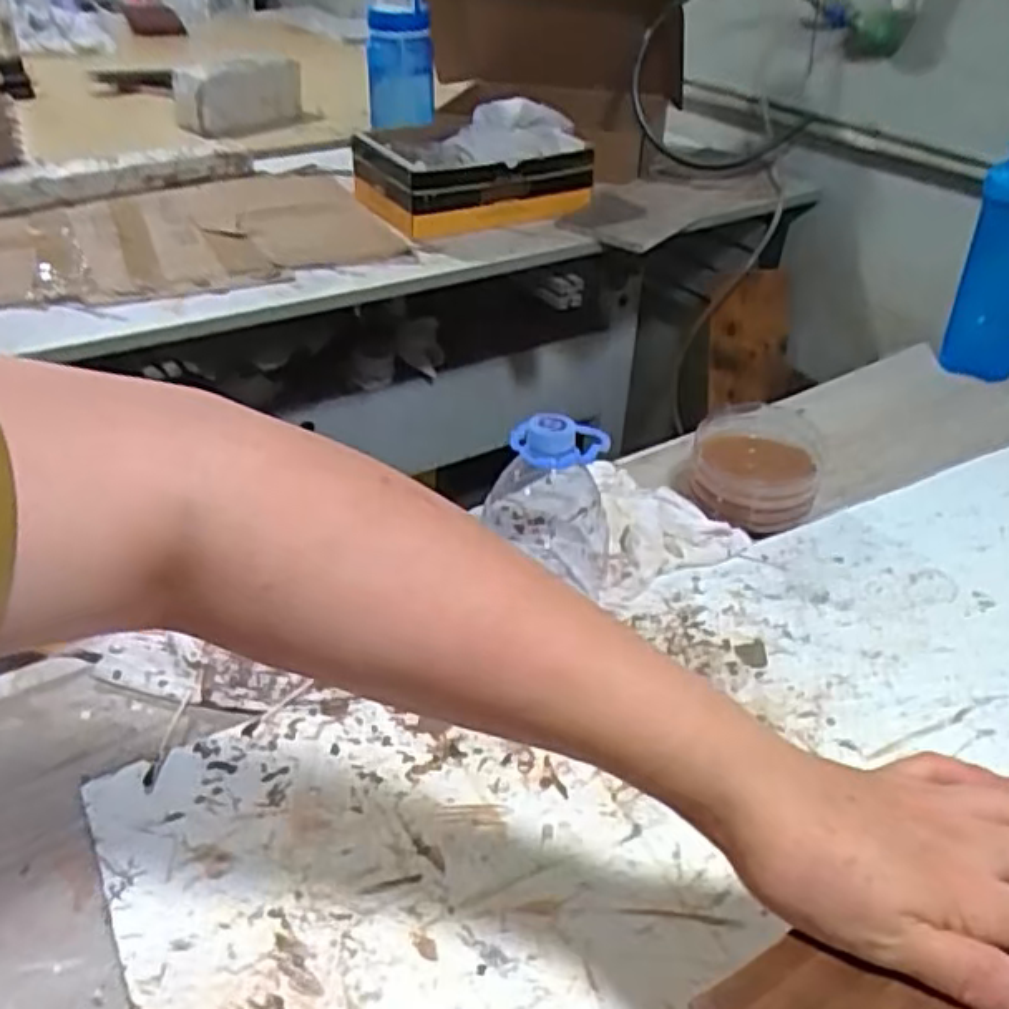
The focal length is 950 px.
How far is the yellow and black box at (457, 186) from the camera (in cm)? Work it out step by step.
Edge pixels: (354, 185), (593, 185)
Real size ~ 35.5 cm
Apparent size = 593 - 354 = 239 px
Depth = focal length * real size / apparent size = 950 * 35.5 / 239 = 141.1 cm
